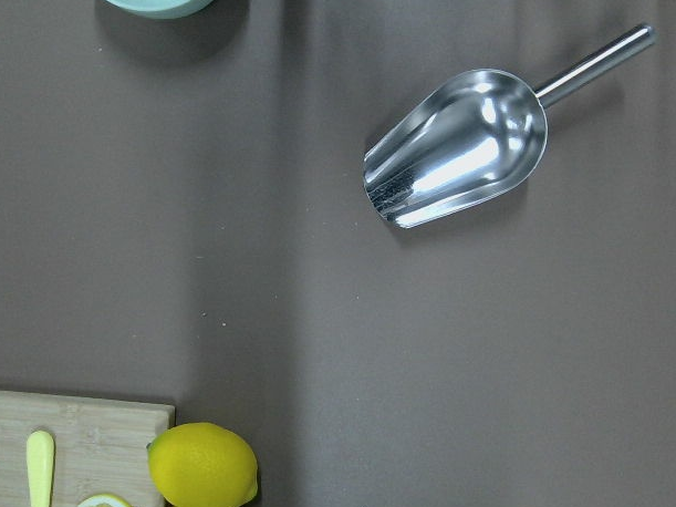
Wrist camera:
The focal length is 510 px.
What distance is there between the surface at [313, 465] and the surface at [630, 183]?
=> Approx. 35.7 cm.
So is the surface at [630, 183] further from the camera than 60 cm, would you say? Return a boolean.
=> False
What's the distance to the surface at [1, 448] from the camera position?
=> Approx. 43.7 cm.
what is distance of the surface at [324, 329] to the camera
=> Approx. 43.8 cm.
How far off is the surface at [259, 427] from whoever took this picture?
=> Approx. 44.2 cm.
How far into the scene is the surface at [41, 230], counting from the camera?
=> Approx. 45.1 cm.
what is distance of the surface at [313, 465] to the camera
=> Approx. 43.9 cm.
